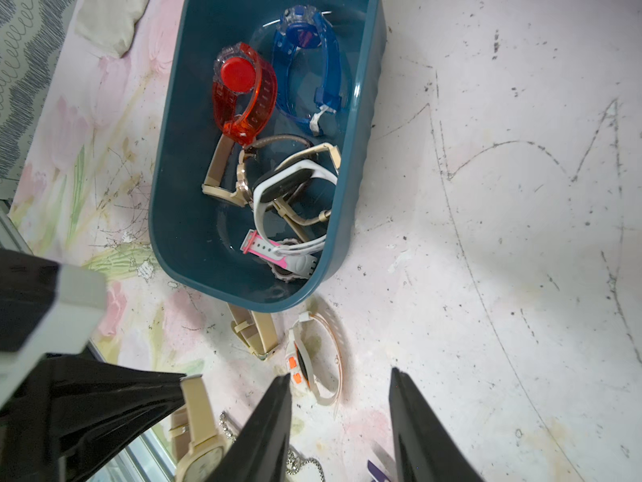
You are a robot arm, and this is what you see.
With depth held fixed, what translation aligns the gripper with the blue watch at [305, 31]?
left: 2.7 cm, up: 12.7 cm

Could you work out how far sideways the hand has to go to line up with the translucent red watch at [243, 74]?
left: 8.4 cm

Determine the axial distance between the fingertips and the translucent red watch at [243, 74].
roughly 20.6 cm

How far past the fingertips, in the pointing direction, is the blue watch at [305, 31]?
roughly 19.3 cm

